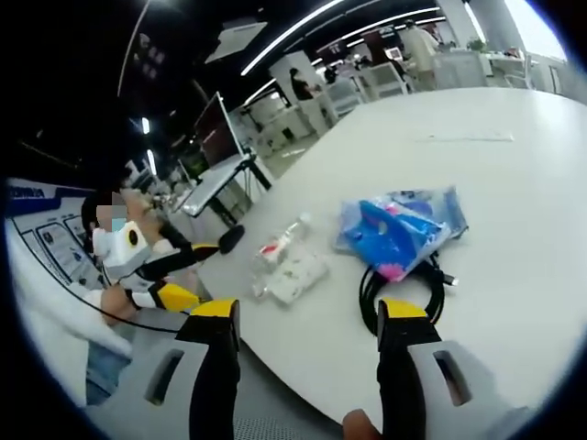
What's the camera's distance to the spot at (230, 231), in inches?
21.0 inches

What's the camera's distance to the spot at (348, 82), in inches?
92.7 inches

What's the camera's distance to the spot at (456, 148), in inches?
12.7 inches

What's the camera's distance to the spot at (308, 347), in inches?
8.2 inches

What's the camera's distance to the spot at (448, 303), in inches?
6.1 inches

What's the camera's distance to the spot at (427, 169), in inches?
13.0 inches

